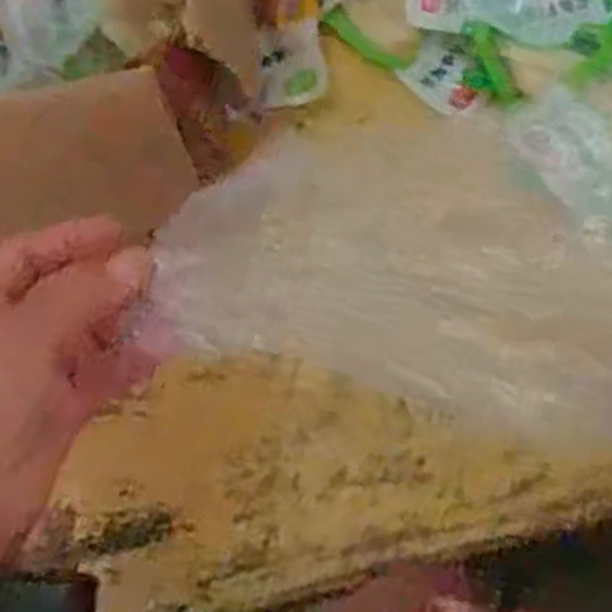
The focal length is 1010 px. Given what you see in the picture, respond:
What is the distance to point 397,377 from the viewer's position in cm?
58.8

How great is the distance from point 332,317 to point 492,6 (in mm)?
211

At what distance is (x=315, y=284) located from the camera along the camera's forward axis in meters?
0.603

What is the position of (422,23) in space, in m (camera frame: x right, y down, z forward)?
(0.071, -0.173, 0.601)

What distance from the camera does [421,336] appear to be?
590 mm

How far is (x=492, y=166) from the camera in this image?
0.596m

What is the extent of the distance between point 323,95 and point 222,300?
0.451 ft

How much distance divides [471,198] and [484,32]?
103 millimetres

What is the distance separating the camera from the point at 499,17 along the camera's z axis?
58.9 cm

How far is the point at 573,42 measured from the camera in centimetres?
57.8

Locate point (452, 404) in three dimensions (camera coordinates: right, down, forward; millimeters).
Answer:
(84, 55, 583)

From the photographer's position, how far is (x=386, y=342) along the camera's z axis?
0.591 m

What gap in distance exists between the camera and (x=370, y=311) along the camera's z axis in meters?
0.597

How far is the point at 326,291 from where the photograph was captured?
23.69 inches

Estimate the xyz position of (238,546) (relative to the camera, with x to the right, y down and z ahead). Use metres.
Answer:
(-0.035, 0.129, 0.585)

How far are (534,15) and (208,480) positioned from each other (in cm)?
32.9

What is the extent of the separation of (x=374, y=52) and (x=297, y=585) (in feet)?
1.016

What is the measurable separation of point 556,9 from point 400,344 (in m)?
0.220
